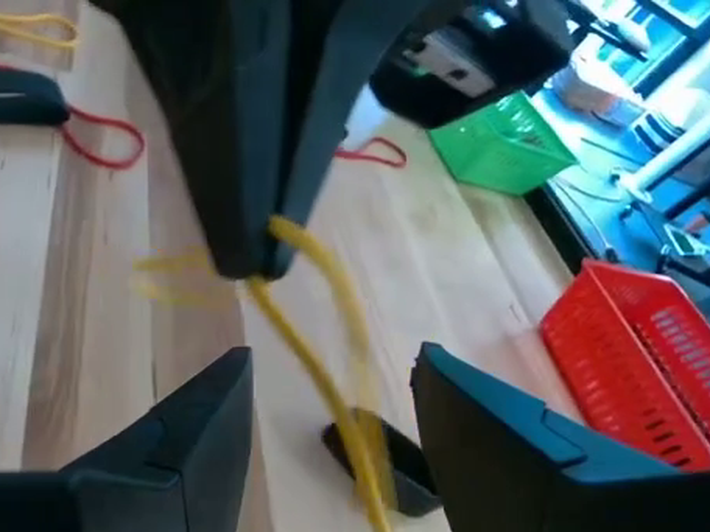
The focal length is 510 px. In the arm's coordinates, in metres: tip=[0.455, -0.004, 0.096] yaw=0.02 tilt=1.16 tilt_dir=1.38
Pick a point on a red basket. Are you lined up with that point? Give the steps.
Red basket: at (667, 394)
Spot straight below the gripper: (195, 515)
Error right in the image ≈ 0.234 m
Error up in the image ≈ 0.078 m
Image right, in the arm's axes = (cos(yaw), sin(yaw)) = (cos(0.02), sin(0.02)) = (1.000, 0.020)
Image up, in the arm's axes = (-sin(yaw), cos(yaw)) = (-0.020, 1.000)
Move = error right * image right + error up * image up = 0.234 * (1.000, 0.020) + 0.078 * (-0.020, 1.000) = (0.232, 0.083) m
Target = tip + move = (0.455, -0.004) + (0.232, 0.083) = (0.687, 0.079) m
Distance to move = sqrt(0.232^2 + 0.083^2) = 0.246 m
Lined up (within 0.02 m)? 0.246 >= 0.02, so no
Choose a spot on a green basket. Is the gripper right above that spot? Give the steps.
Green basket: at (502, 148)
Spot straight below the gripper: (195, 515)
Error right in the image ≈ 0.198 m
Error up in the image ≈ 0.293 m
Image right, in the arm's axes = (cos(yaw), sin(yaw)) = (cos(0.02), sin(0.02)) = (1.000, 0.020)
Image up, in the arm's axes = (-sin(yaw), cos(yaw)) = (-0.020, 1.000)
Move = error right * image right + error up * image up = 0.198 * (1.000, 0.020) + 0.293 * (-0.020, 1.000) = (0.192, 0.297) m
Target = tip + move = (0.455, -0.004) + (0.192, 0.297) = (0.647, 0.293) m
Distance to move = sqrt(0.192^2 + 0.297^2) = 0.354 m
Lined up (within 0.02 m)? 0.354 >= 0.02, so no
